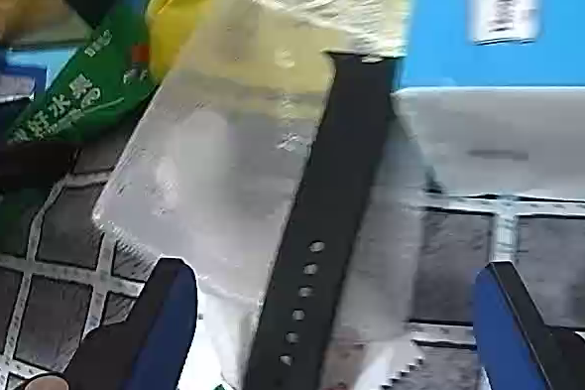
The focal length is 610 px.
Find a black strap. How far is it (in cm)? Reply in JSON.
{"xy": [313, 267], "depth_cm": 15.7}
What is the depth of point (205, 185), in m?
0.167
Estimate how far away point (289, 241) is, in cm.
16.1
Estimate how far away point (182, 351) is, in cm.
10.6
